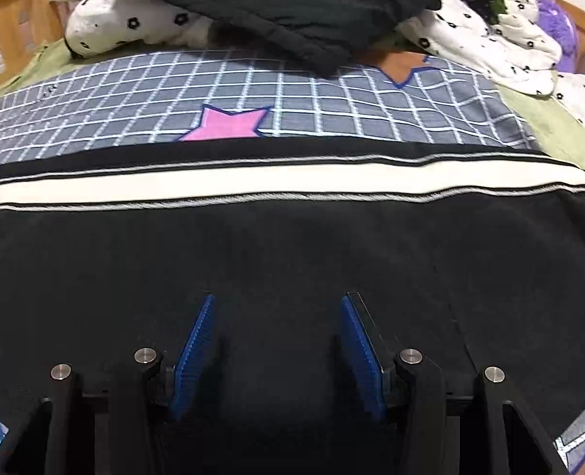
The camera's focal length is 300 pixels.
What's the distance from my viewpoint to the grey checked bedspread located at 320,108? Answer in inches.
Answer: Depth: 12.2 in.
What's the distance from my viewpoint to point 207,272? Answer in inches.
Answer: Depth: 6.6 in.
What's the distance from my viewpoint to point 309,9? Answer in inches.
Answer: Depth: 12.4 in.
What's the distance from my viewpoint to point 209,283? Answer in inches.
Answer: Depth: 6.5 in.
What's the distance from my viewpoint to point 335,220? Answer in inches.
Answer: Depth: 7.6 in.
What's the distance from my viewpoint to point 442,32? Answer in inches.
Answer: Depth: 17.9 in.
